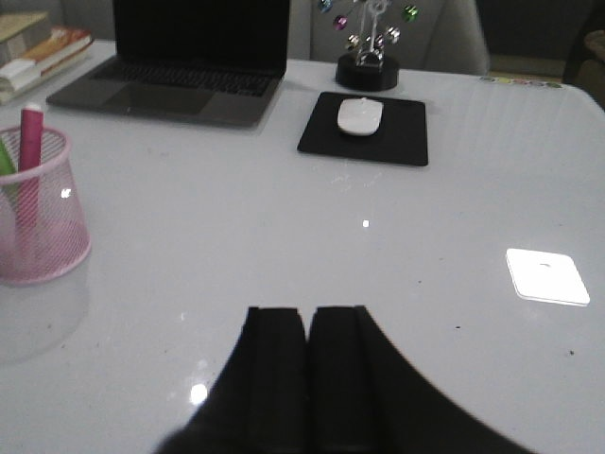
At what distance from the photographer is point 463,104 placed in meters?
0.734

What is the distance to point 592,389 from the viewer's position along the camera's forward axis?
32.1 centimetres

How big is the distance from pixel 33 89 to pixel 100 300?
49.5cm

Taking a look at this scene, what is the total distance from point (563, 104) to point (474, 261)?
0.471 m

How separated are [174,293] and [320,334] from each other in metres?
0.298

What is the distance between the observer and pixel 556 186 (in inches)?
21.30

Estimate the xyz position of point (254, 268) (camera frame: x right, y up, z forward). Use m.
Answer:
(-0.039, -0.046, 0.409)

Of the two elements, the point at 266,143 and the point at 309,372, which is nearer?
the point at 309,372

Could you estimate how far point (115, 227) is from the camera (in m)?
0.449

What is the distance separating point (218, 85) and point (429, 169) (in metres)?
0.362

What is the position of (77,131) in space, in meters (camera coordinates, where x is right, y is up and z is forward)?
(-0.287, 0.109, 0.609)

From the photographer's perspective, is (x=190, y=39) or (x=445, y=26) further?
(x=445, y=26)

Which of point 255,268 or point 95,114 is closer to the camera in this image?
point 255,268

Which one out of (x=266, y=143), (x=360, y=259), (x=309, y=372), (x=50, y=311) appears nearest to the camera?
(x=309, y=372)

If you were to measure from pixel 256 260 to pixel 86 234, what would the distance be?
6.05 inches

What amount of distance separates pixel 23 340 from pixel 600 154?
0.675 meters

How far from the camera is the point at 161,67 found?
0.781m

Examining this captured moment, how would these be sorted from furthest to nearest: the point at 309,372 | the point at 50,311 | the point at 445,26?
the point at 445,26, the point at 50,311, the point at 309,372

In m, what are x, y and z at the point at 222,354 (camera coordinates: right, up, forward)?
(-0.055, -0.099, 0.334)

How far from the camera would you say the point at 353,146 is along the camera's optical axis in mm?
602

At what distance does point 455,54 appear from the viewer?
896 mm

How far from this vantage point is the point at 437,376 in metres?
0.326

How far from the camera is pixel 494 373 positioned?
12.96 inches
